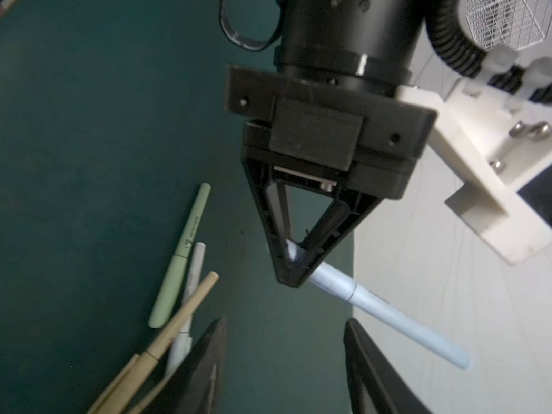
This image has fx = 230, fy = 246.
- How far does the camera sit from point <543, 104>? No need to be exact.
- 8 cm
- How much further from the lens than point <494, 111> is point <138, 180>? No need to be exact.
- 13 cm
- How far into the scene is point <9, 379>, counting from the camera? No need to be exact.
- 15 cm
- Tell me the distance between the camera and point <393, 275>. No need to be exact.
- 61 cm
